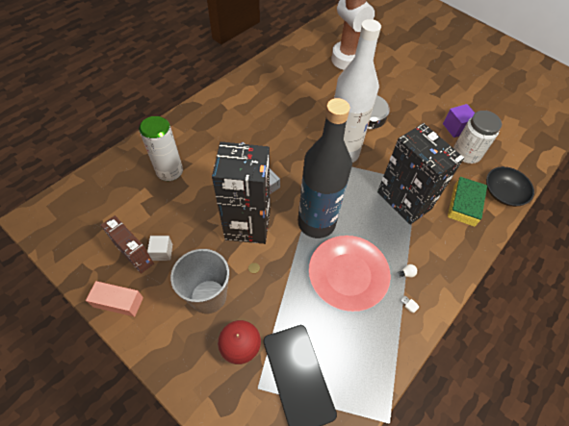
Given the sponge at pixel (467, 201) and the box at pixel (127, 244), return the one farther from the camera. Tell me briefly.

The sponge, by depth.

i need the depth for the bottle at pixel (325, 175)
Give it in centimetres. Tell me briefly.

It's 61.3 cm away.

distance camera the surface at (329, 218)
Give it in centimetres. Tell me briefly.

It's roughly 71.9 cm from the lens.

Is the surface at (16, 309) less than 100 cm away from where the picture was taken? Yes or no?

No.

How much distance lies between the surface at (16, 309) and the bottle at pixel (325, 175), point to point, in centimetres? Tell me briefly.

Approximately 126.0 cm.

